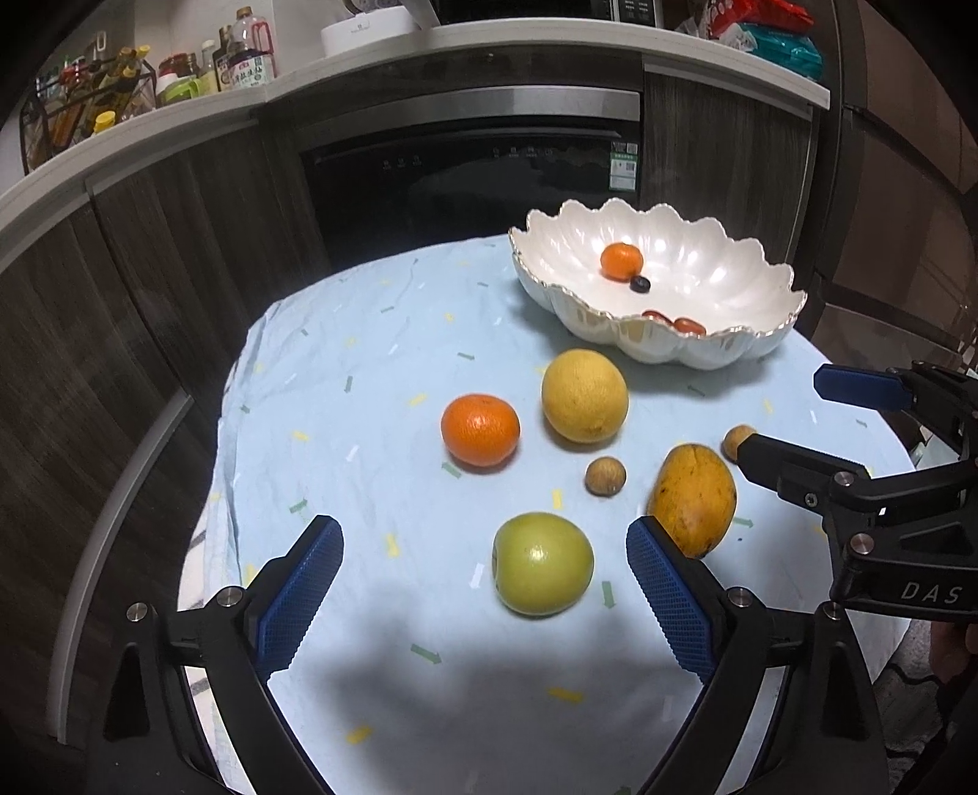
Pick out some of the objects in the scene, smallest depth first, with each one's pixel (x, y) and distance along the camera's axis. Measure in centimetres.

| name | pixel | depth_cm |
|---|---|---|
| green apple | [543, 563] | 14.2 |
| yellow lemon | [585, 398] | 20.5 |
| small orange fruit | [479, 430] | 20.9 |
| red date | [681, 325] | 28.1 |
| white scalloped bowl | [747, 304] | 30.3 |
| small orange fruit | [621, 262] | 34.4 |
| black oven | [392, 178] | 54.3 |

